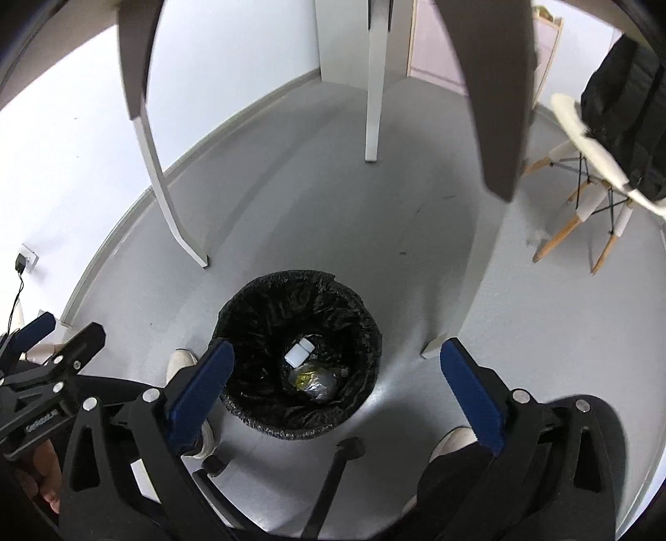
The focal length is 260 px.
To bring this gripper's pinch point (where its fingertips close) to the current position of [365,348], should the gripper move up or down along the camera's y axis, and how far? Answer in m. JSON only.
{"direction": "down", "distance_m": 0.074}

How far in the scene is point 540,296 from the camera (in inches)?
24.22

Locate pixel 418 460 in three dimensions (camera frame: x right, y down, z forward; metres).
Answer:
(0.186, 0.444, 0.463)

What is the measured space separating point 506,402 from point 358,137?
104.3 cm

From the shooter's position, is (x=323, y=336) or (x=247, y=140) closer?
(x=323, y=336)

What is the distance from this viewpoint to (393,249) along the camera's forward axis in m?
0.700

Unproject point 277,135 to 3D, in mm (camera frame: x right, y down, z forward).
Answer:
(-263, -579, 961)

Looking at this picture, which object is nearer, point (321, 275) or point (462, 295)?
point (462, 295)

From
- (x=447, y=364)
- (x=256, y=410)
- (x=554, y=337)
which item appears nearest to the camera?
(x=447, y=364)

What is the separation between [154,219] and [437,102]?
146.3 centimetres

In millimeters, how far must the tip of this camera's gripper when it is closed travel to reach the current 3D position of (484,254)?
152

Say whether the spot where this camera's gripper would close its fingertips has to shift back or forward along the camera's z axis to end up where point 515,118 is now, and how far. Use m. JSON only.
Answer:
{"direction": "back", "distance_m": 0.034}

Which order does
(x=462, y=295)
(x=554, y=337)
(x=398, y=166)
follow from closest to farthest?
(x=462, y=295) < (x=554, y=337) < (x=398, y=166)

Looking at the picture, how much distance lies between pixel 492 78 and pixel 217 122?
3.931ft

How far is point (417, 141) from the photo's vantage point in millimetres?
910

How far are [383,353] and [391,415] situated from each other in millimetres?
154

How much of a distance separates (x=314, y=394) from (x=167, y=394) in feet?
1.565

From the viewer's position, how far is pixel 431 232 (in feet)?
2.362

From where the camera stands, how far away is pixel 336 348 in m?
0.565

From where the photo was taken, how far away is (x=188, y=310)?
2.119 ft

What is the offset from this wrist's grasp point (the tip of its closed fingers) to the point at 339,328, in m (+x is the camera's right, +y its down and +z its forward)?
(-0.002, 0.072, 0.354)

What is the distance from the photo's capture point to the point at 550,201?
0.777 metres

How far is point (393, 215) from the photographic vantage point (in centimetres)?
75.1

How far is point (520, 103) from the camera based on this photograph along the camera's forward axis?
0.086 m

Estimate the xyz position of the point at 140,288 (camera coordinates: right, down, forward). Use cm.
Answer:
(-68.6, 5.7, 68.4)

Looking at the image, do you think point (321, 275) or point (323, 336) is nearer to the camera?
point (321, 275)

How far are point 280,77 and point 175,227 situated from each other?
103.9 cm
